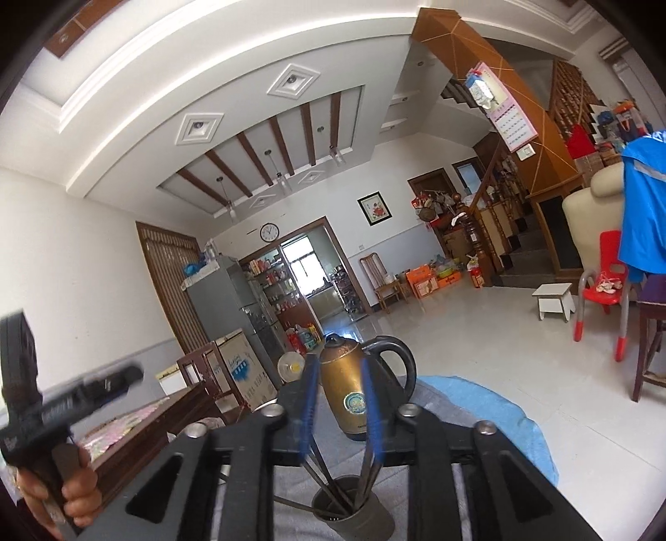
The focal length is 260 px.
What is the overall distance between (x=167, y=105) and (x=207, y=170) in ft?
4.55

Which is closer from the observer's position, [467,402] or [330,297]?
[467,402]

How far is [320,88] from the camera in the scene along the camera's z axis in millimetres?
2008

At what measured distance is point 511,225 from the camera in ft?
8.71

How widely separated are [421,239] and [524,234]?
8.256 feet

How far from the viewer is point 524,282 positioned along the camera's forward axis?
7.015 ft

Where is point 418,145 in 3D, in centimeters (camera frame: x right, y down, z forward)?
(175.4, -318.5, 463.4)

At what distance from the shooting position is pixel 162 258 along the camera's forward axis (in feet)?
8.75

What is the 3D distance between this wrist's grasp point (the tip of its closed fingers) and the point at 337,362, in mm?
388

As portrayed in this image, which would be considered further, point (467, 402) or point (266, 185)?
point (266, 185)

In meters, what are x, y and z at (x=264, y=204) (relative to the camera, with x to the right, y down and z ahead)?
(-1.348, -1.663, 4.461)

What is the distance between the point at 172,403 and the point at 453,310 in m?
2.83

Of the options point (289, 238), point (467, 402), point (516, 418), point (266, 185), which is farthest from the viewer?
point (289, 238)

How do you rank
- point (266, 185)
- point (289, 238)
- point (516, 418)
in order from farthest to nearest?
point (289, 238)
point (266, 185)
point (516, 418)

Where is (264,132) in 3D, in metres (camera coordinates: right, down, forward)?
(-0.846, -1.916, 2.522)

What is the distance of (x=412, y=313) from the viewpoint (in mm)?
3509

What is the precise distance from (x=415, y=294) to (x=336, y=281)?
1574 mm

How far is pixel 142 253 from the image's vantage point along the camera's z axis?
2.27 metres

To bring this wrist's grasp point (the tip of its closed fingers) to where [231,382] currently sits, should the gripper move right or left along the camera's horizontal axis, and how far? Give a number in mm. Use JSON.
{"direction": "left", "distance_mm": 726}

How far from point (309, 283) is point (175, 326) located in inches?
115.46

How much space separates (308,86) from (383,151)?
10.225 feet

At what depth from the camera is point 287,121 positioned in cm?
251.1

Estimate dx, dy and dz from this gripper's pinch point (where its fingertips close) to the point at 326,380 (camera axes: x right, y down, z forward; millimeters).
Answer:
(-22, 150, 398)

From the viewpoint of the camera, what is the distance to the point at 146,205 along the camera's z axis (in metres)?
2.33

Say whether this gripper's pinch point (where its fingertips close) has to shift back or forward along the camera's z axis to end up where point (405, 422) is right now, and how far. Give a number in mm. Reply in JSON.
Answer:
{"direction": "back", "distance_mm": 64}

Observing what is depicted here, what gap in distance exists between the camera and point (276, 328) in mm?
3879

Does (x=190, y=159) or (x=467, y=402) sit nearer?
(x=467, y=402)
